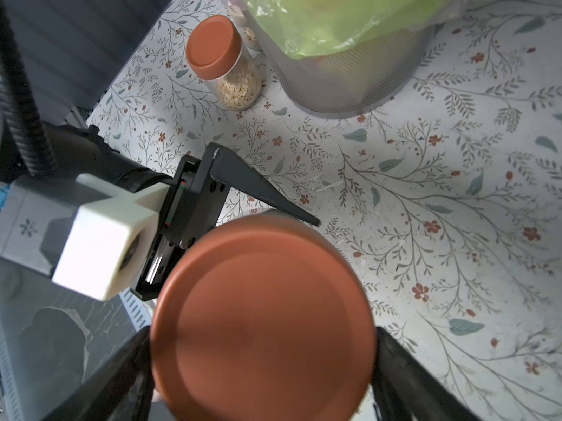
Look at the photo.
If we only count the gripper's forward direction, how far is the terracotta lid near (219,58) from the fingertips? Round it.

31 centimetres

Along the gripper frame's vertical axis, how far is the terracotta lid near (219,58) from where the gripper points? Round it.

11 centimetres up

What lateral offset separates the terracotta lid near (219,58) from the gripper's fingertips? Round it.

7 centimetres left

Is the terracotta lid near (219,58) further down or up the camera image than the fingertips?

up

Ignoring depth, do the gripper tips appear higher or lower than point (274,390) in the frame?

higher

